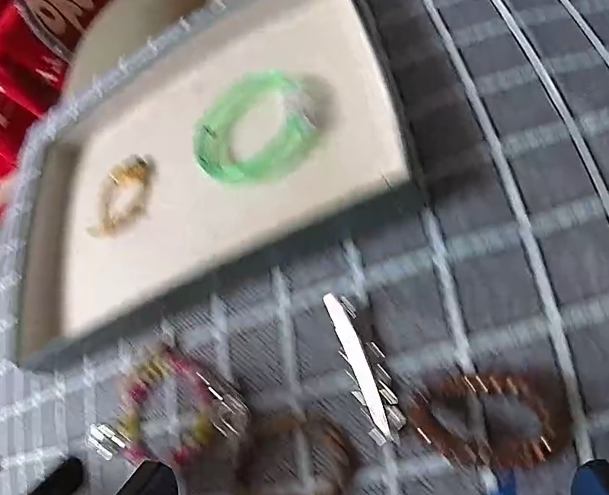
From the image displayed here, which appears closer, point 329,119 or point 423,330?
point 423,330

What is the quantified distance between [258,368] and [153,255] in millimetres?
111

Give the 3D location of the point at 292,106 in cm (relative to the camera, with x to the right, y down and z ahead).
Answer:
(-0.8, -8.2, 26.4)

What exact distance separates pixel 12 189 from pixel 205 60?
29.4 centimetres

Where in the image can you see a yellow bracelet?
[123, 197]

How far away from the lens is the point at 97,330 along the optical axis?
251 mm

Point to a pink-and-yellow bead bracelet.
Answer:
(173, 403)

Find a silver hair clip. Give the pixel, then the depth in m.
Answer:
[362,368], 0.193 m

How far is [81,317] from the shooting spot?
30.4cm

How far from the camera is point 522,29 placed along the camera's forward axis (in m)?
0.225

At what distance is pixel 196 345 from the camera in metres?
0.245

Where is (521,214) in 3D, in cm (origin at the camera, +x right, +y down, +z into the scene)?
(9.2, -1.7, 18.7)

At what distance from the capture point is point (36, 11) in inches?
30.93

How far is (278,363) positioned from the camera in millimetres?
217

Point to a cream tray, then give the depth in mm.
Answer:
(51, 285), 334 mm

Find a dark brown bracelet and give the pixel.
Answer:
(488, 417)

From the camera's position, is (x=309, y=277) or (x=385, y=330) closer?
(x=385, y=330)

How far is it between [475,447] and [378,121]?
0.167 metres

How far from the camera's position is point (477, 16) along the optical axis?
243 millimetres

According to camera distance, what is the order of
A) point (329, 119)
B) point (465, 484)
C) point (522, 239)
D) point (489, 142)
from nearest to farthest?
point (465, 484), point (522, 239), point (489, 142), point (329, 119)

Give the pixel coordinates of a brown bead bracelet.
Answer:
(298,461)

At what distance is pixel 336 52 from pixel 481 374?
21.1cm

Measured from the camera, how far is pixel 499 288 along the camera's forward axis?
0.180 metres
